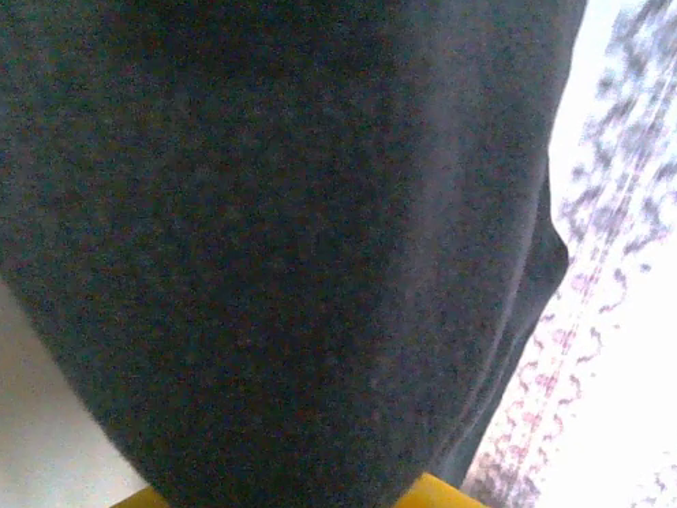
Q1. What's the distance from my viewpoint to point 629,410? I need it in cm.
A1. 46.1

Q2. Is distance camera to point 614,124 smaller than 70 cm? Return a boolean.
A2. true

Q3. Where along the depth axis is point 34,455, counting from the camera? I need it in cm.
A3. 8.4

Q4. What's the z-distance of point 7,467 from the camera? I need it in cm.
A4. 8.0

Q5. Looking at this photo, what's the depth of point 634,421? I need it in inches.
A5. 18.4

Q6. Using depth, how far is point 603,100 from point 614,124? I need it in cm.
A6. 1.7

